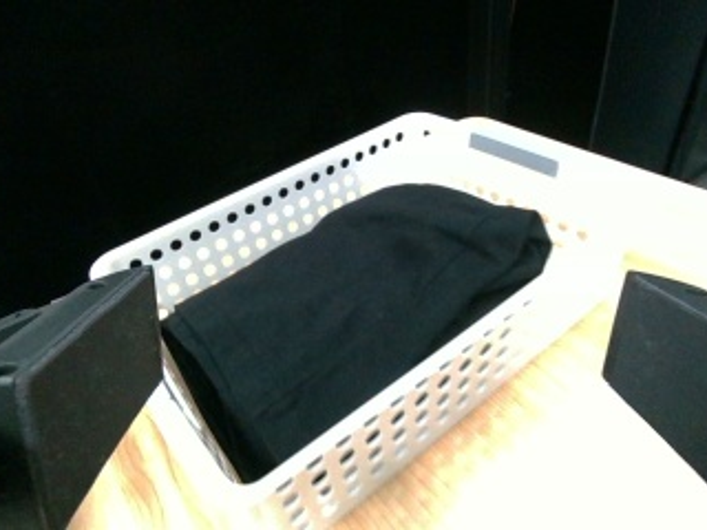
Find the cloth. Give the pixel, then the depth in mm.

<363, 294>, 297 millimetres

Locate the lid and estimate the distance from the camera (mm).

Lid not found

